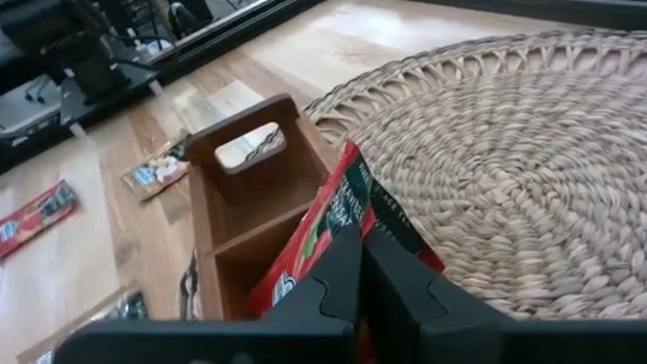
Which one is closer to the lens, point (498,300) or point (317,34), in this image?
1) point (317,34)
2) point (498,300)
2
distance camera point (599,186)
1) 19 cm
2) 10 cm
1
Measure the straight-line distance from point (256,256) to point (317,34).
1) 9 cm
2) 18 cm
3) 37 cm
3
how far point (359,53) from point (498,300)
1) 18 cm
2) 83 cm
3) 50 cm
4) 30 cm
4
Please report the distance between the lens and point (256,256).
1) 182 cm
2) 39 cm
3) 84 cm
4) 18 cm
4
Which sits further from the lens, point (593,69) or point (359,53)?
1) point (593,69)
2) point (359,53)
2
Checking: how far is point (60,278) from my camera right now?
1) 28 cm
2) 56 cm
1
Can you estimate how far point (60,278) is from point (599,186)?
1) 56 cm
2) 91 cm
3) 34 cm
4) 147 cm
3
